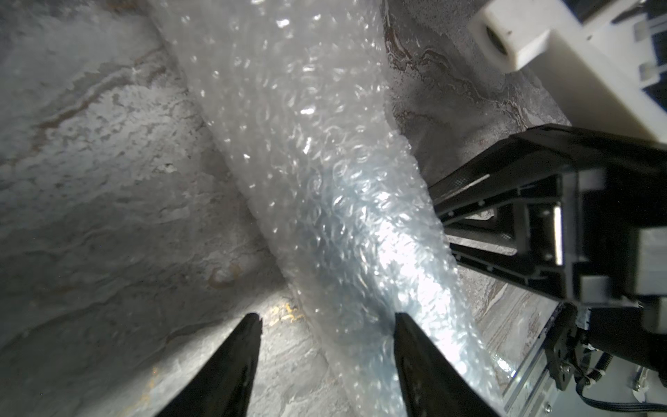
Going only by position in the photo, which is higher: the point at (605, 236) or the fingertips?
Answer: In the photo, the point at (605, 236) appears higher than the fingertips.
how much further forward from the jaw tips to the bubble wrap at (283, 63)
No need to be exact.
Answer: For the fingertips to be even with the bubble wrap at (283, 63), the arm must advance 3 cm.
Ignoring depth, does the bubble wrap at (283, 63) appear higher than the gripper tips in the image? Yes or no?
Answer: Yes.
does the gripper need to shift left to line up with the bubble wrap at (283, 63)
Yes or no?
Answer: Yes.
